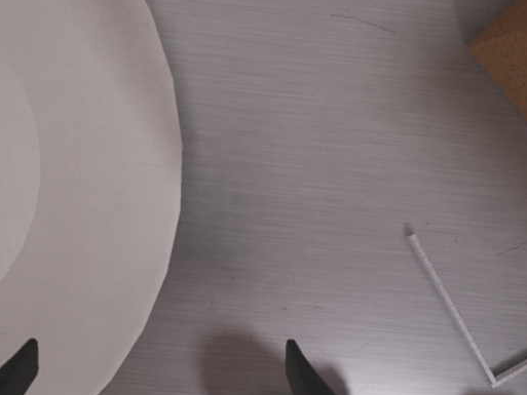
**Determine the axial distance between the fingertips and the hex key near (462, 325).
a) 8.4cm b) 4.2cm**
b

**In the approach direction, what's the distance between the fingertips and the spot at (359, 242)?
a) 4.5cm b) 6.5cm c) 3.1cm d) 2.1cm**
a

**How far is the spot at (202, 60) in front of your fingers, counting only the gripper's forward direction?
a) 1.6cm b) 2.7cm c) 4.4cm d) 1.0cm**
c

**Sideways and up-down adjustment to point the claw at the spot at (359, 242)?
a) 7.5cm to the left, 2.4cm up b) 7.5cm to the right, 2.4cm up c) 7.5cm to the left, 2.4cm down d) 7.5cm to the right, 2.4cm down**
b

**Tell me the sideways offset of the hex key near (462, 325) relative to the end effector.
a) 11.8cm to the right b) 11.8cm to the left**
a

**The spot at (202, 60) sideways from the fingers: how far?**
1.3cm to the right

